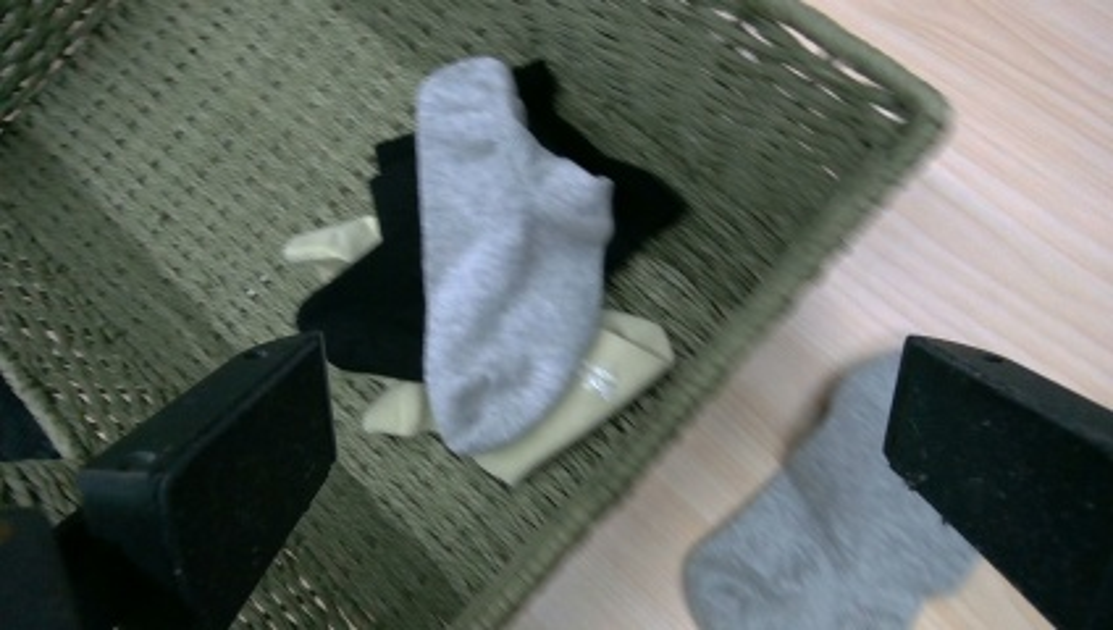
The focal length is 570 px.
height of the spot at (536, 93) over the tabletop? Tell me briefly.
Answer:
It's 1.6 cm up.
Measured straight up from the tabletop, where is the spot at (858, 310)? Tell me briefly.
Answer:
Its height is 0.0 cm.
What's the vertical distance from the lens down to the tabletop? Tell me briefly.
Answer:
The camera is at 25.6 cm.
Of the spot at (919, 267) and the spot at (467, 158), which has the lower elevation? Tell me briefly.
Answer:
It's the spot at (919, 267).
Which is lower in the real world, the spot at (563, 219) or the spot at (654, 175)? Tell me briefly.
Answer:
The spot at (654, 175) is lower.
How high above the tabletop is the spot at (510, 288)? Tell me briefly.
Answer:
It's 4.7 cm up.
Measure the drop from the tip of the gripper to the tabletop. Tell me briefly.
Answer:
The drop is 14.4 cm.
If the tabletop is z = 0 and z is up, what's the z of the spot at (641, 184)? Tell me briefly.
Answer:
Its height is 1.8 cm.
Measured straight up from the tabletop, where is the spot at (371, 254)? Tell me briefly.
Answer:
It's 6.3 cm up.
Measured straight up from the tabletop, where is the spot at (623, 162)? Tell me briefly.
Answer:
It's 1.5 cm up.
